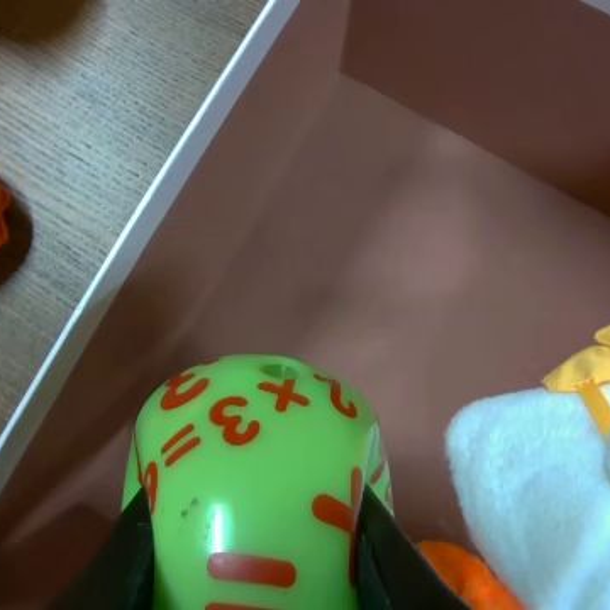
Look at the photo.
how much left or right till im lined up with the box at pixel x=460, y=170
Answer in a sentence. The left-right offset of the box at pixel x=460, y=170 with respect to the end effector is 7.1 cm right.
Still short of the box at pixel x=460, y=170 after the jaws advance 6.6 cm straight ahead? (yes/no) yes
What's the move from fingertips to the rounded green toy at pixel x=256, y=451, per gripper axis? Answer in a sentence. The gripper-frame move from the fingertips to the rounded green toy at pixel x=256, y=451 is 0.1 cm left, 2.0 cm up and 1.0 cm back.
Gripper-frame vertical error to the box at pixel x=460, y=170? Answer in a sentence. Viewed through the wrist-mounted camera, the box at pixel x=460, y=170 is displaced vertically from the gripper's boresight by 3.1 cm up.
